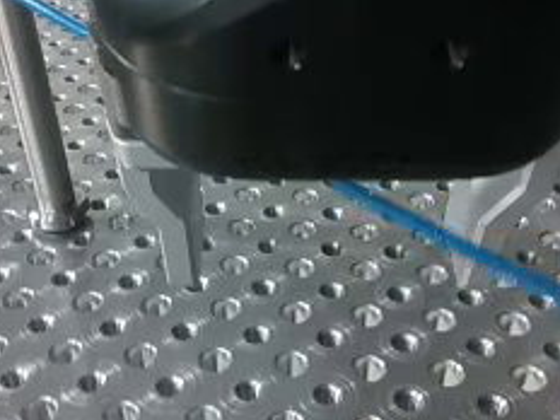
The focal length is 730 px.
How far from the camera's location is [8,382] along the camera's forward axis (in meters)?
0.186

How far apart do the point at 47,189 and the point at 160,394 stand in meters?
0.084

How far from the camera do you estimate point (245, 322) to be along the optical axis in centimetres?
20.3

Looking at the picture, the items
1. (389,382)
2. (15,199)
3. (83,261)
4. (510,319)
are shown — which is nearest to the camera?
(389,382)

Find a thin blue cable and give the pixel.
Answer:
[527,278]

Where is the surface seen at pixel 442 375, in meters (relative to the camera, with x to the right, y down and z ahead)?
(0.042, 0.043, 0.188)

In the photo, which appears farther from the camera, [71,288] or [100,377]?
[71,288]

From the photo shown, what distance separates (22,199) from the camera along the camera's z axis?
254mm

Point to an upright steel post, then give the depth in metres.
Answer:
(25, 90), 0.213 metres

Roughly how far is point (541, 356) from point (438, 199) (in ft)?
0.246

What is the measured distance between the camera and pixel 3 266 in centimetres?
22.4

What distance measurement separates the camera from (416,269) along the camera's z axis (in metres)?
0.222

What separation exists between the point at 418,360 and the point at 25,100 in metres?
0.134

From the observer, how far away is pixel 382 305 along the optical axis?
0.684ft

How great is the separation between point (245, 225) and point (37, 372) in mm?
83

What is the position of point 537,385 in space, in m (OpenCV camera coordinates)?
(0.065, 0.044, 0.185)

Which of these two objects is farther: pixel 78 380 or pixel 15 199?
pixel 15 199

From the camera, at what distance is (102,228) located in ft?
0.787

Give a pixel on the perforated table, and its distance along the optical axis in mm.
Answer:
[117, 401], 179 mm

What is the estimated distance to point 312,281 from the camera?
0.712 ft
